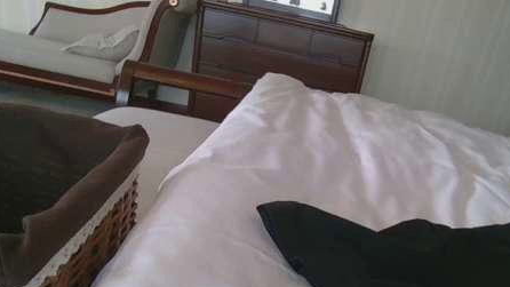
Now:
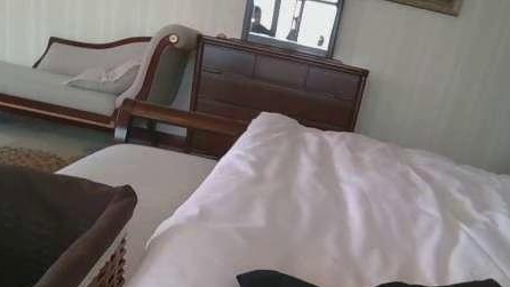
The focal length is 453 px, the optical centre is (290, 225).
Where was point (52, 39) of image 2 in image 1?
[48, 4]
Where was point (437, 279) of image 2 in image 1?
[455, 223]
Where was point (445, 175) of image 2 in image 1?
[455, 134]
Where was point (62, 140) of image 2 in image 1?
[62, 108]
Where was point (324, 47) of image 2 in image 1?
[327, 11]
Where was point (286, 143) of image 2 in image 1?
[294, 100]
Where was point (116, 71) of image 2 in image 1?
[114, 37]
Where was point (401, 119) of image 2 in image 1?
[407, 86]
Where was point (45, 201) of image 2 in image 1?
[53, 141]
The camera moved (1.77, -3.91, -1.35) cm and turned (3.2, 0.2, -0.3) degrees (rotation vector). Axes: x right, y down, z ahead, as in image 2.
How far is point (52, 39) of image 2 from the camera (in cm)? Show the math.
Match in image 1: (48, 4)
Lens distortion: small
With the camera's turn undone = (48, 4) rotated by (-3.2, -0.2, 0.3) degrees = (53, 33)
Parallax in y = 33 − 39 = -6 px, too small to triangulate
Estimated depth ≈ 327.1 cm
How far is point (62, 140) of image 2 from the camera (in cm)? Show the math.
Match in image 1: (62, 108)
Lens distortion: small
With the camera's turn undone = (62, 108) rotated by (-3.2, -0.2, 0.3) degrees = (63, 133)
Parallax in y = 133 − 140 = -7 px, too small to triangulate
Estimated depth ≈ 297.0 cm
